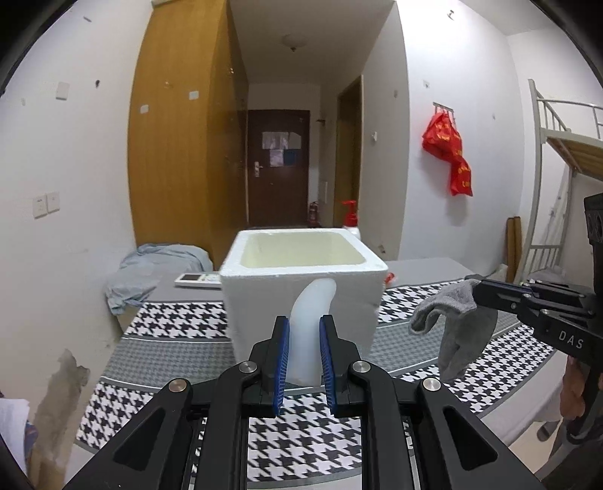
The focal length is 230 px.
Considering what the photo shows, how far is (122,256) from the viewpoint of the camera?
1138 mm

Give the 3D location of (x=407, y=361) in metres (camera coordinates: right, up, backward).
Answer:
(0.161, -0.152, -0.310)

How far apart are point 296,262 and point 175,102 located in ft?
4.599

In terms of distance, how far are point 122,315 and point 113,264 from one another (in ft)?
1.058

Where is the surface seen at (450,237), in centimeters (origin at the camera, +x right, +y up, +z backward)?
(114.8, 19.6, -153.8)

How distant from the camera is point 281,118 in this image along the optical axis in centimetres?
328.7

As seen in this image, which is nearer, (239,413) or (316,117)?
(239,413)

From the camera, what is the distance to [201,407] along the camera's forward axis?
0.206ft

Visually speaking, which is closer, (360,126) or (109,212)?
(109,212)

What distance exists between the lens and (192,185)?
1251mm

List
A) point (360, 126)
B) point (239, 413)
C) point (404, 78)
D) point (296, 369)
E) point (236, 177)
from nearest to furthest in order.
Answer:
point (239, 413), point (296, 369), point (404, 78), point (360, 126), point (236, 177)

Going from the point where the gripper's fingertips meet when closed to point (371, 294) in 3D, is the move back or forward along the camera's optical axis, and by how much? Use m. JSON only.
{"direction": "forward", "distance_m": 0.113}

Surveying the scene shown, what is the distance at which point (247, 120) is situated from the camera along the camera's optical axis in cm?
321.1

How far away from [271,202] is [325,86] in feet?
7.104

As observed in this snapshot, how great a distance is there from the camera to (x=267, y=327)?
0.243m

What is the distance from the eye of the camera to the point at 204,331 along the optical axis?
1.214ft

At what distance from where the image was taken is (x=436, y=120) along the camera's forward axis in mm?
1125

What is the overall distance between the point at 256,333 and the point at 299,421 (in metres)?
0.119

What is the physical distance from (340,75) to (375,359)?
10.330 feet

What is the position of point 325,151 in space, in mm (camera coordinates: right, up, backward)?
(337, 1667, -3195)

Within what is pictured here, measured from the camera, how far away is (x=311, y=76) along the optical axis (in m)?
2.725

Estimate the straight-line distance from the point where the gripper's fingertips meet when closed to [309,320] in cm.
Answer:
0.6

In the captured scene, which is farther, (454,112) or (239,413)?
(454,112)

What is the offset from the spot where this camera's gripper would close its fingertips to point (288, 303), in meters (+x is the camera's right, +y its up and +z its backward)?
(-0.015, -0.007, -0.103)

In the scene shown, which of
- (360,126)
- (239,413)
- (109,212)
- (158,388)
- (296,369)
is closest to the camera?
(239,413)

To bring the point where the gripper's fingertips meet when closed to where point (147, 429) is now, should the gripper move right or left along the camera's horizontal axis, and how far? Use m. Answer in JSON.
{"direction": "left", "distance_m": 0.048}

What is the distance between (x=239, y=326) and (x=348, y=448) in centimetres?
18.5
